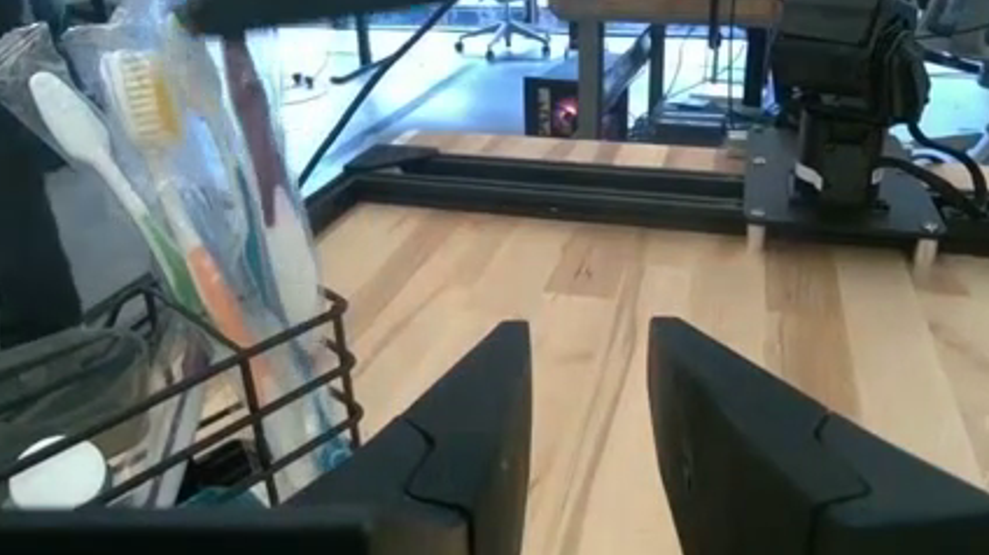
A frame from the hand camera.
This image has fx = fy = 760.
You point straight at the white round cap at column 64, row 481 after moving 135 millimeters to the left and 82 millimeters down.
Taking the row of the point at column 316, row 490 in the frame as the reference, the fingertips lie above it.
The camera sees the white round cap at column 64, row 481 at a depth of 201 millimeters.
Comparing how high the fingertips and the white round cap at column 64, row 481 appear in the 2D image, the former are higher.
